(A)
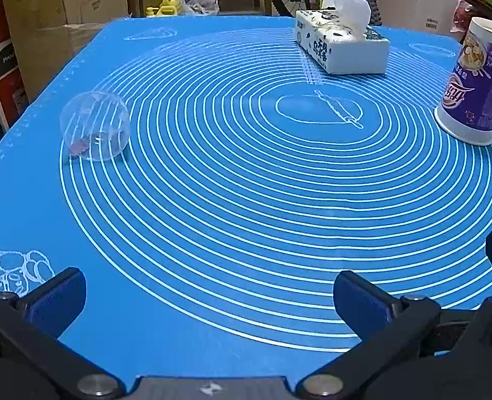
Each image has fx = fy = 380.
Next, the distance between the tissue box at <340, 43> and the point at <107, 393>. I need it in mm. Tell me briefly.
Straight line: 469 millimetres.
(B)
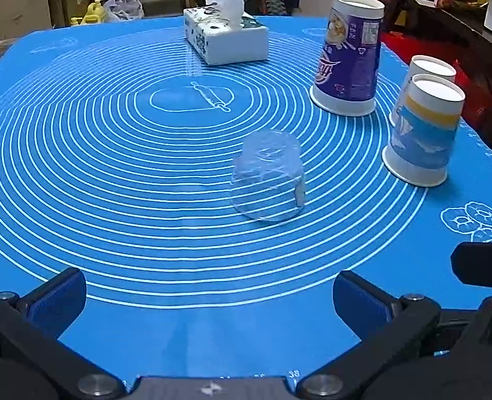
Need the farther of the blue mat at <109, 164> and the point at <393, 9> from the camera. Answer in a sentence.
The point at <393, 9> sits farther back.
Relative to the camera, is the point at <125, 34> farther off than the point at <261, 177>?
yes
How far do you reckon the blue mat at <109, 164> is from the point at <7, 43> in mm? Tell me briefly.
Approximately 932 millimetres.
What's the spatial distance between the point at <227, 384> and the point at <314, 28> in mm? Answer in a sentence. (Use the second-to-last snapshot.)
I'd say 502 millimetres.
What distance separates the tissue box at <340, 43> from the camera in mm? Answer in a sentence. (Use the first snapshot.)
The tissue box at <340, 43> sits about 443 millimetres away.
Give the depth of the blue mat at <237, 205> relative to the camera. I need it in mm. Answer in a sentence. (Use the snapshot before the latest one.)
That's 295 millimetres.
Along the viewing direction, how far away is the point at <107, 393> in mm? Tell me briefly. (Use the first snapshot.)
Maybe 58 millimetres.
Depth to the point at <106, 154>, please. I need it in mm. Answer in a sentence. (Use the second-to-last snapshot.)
It's 340 millimetres away.
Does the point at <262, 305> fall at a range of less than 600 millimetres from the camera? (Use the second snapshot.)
yes
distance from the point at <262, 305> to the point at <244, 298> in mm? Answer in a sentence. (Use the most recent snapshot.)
It comes to 13 millimetres.
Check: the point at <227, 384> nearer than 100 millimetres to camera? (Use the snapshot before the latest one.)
yes
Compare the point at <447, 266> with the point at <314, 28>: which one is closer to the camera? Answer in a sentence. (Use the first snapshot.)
The nearer one is the point at <447, 266>.
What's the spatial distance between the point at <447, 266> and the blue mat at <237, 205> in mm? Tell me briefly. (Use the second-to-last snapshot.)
approx 167 millimetres
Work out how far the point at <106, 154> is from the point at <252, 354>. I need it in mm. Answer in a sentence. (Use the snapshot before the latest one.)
It comes to 230 millimetres.
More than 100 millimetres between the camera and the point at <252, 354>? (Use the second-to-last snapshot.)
yes
